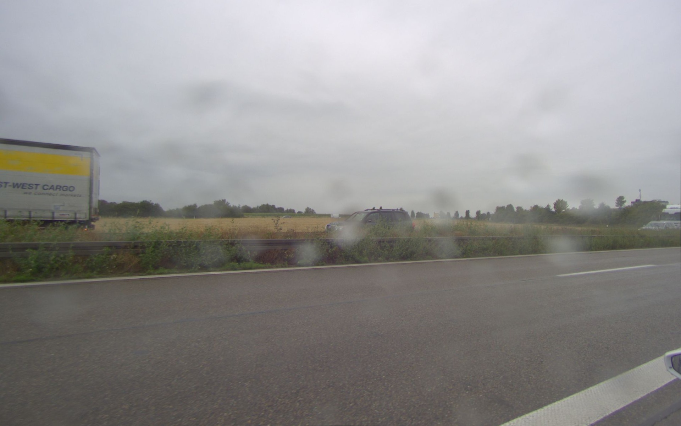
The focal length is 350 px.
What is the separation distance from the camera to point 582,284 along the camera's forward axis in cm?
790

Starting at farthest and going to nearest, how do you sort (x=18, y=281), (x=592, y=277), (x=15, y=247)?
(x=592, y=277)
(x=15, y=247)
(x=18, y=281)

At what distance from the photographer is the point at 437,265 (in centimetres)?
1036

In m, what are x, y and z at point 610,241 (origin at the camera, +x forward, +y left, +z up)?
(19.91, -15.26, -1.44)

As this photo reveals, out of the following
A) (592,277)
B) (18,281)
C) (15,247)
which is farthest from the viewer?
(592,277)

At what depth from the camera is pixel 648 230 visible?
22640mm

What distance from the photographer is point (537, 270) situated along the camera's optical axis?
32.9 ft

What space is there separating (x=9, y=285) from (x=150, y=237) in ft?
8.84

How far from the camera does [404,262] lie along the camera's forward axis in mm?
11071

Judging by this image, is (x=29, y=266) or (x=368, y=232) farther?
(x=368, y=232)

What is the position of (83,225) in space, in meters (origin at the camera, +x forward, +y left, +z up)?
(9.16, 6.80, -0.25)

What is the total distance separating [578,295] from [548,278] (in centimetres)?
200

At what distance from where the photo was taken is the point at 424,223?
53.0 ft

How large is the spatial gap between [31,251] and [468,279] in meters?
9.65

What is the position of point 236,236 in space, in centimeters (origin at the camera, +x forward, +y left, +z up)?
(1042, 320, -61)

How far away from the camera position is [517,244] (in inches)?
612

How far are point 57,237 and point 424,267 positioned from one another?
9144mm

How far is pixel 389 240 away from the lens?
485 inches

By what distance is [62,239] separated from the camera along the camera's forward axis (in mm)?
7808

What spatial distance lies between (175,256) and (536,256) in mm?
12612

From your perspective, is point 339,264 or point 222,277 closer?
point 222,277

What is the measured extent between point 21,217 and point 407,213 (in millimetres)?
11979

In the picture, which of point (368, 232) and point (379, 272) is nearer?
point (379, 272)
